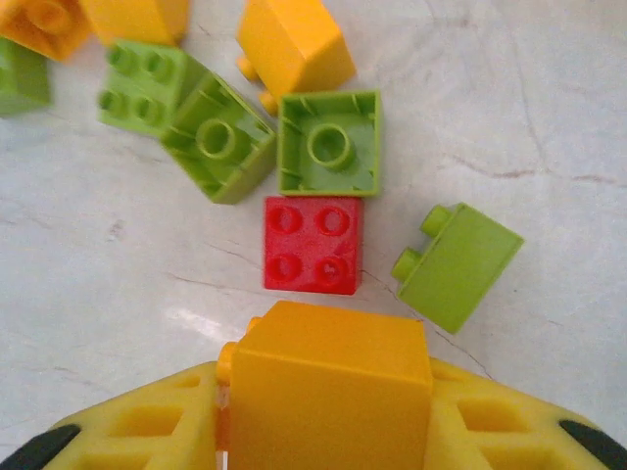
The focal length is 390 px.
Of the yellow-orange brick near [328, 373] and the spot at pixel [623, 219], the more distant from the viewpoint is the spot at pixel [623, 219].
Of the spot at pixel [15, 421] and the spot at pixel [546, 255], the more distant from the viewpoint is the spot at pixel [15, 421].
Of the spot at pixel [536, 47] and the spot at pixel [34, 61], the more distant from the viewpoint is the spot at pixel [34, 61].
